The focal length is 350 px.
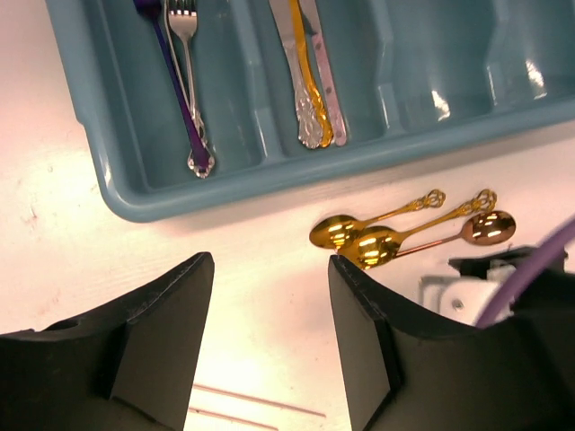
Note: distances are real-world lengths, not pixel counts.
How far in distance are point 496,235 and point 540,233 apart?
0.07 metres

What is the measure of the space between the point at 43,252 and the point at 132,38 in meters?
0.22

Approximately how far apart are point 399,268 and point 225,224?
0.20 metres

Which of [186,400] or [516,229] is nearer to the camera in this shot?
[186,400]

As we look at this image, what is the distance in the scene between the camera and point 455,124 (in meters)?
0.30

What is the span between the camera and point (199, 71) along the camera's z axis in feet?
1.12

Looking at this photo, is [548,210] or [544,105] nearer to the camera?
[544,105]

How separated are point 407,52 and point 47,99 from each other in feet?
1.21

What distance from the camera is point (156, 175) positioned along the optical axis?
0.32 meters

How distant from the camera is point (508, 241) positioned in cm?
41.0

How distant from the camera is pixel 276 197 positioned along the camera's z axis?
1.202ft

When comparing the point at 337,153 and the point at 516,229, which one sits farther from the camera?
the point at 516,229

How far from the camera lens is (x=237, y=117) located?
1.138 ft

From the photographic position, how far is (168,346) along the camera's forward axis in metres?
0.10

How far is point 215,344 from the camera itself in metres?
0.36

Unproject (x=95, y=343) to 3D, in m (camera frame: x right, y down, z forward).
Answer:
(-0.032, 0.021, 0.060)

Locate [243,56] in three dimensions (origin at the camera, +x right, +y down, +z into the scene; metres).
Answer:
(-0.034, -0.136, 0.289)

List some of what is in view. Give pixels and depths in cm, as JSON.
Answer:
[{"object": "copper-coloured spoon", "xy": [490, 227], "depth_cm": 39.1}, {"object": "silver fork", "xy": [183, 30], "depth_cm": 33.5}, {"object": "purple utensil", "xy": [184, 106], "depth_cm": 33.2}]
